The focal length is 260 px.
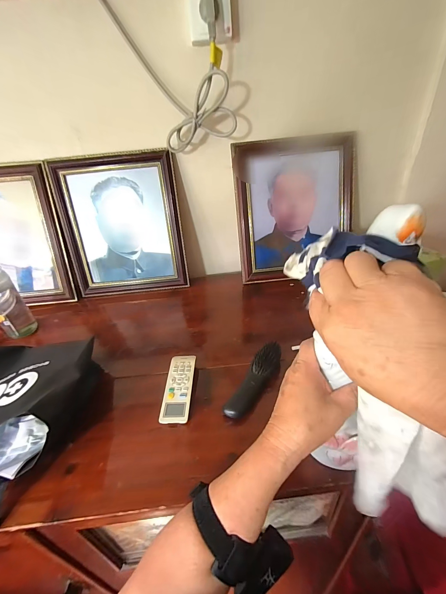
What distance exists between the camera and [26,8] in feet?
1.759

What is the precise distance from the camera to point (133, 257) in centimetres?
77.6

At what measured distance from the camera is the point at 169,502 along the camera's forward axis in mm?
342

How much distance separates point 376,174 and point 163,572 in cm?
95.5

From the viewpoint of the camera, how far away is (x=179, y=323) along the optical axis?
0.938 meters

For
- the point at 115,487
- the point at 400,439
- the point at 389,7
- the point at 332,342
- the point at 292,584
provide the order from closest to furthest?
the point at 332,342
the point at 400,439
the point at 115,487
the point at 389,7
the point at 292,584

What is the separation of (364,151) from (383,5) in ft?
0.996

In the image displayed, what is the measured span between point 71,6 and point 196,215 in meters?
0.495

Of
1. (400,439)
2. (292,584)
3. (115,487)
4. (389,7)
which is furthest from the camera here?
(292,584)

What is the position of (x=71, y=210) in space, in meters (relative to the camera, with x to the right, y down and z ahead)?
(-0.417, -0.239, 0.727)

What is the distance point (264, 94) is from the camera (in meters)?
0.748

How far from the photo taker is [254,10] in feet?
2.146

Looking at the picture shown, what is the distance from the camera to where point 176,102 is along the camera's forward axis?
2.113ft

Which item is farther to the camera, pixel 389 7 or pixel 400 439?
pixel 389 7

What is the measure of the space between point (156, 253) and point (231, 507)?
0.648 meters

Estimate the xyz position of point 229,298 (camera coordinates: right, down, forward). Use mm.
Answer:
(23, 4, 946)

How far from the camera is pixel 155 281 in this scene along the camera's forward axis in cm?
81.2

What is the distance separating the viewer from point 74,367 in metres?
0.433

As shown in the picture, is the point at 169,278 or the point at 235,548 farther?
the point at 169,278

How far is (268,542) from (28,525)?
308mm

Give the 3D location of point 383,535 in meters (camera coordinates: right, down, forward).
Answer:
(0.618, 0.916, 1.013)

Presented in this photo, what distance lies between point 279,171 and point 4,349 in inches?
29.69

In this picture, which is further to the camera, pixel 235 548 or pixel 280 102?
pixel 280 102
